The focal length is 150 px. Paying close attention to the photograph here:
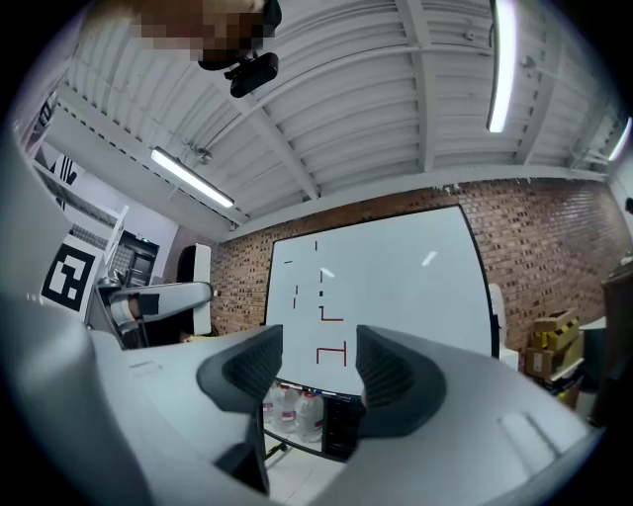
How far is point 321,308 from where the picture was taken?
738mm

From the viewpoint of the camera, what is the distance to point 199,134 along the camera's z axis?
1.218 m

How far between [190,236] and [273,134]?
495.9 cm

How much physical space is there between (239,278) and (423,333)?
7.887 ft

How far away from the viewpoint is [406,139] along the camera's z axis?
1.353 meters

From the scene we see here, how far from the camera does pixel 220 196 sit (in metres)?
1.662

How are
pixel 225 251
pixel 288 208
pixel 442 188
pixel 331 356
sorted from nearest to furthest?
pixel 331 356
pixel 442 188
pixel 288 208
pixel 225 251

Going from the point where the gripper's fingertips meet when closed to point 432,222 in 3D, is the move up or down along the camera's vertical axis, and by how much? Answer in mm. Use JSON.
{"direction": "up", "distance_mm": 200}

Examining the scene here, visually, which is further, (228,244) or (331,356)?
(228,244)

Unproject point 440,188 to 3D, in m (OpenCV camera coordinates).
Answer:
(1.434, -0.742, 1.370)

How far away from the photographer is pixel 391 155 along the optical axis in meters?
1.585

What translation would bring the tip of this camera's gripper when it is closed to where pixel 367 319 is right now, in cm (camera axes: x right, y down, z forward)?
(23.4, 25.6, 51.8)

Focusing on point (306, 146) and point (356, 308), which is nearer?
point (356, 308)

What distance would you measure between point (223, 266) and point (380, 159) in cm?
311.9

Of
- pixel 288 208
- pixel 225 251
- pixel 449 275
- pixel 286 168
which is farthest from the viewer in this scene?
pixel 225 251

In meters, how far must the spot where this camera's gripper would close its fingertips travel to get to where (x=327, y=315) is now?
0.664

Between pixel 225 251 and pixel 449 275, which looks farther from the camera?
pixel 225 251

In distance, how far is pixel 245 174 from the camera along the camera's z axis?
189.7 centimetres

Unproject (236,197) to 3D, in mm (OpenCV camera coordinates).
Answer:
(-1393, -947, 2316)

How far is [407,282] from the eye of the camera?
0.606m

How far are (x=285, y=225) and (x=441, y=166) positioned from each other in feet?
7.971

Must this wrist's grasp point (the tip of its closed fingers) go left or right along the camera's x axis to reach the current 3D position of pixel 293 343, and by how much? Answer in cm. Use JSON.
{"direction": "left", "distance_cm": 12.4}

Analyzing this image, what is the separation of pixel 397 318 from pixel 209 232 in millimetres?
3331

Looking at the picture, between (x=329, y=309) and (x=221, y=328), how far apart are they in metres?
2.269

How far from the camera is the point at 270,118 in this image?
1209mm

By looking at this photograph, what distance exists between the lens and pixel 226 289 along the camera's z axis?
2.275 m

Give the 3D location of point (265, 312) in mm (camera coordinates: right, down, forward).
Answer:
(-328, 386, 876)
